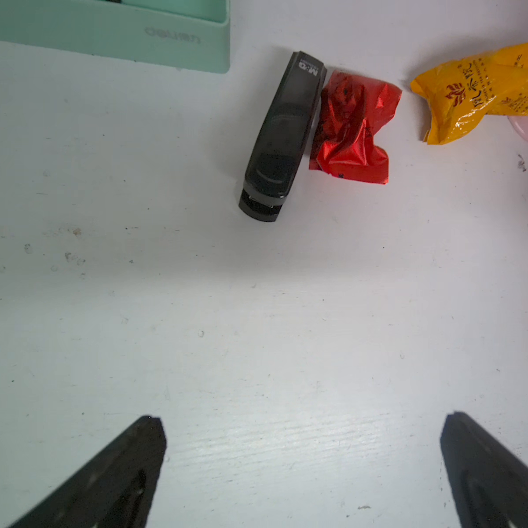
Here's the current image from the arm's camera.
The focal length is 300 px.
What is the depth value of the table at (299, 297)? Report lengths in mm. The table at (299, 297) sits about 218 mm away.
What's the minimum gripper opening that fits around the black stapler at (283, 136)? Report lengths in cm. Probably around 2.9 cm.
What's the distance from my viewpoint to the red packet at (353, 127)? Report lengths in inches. The red packet at (353, 127) sits about 7.7 in away.
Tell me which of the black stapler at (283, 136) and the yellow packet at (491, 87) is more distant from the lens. The yellow packet lies farther out.
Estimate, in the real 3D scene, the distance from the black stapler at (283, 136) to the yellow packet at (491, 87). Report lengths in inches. They're about 6.3 in apart.
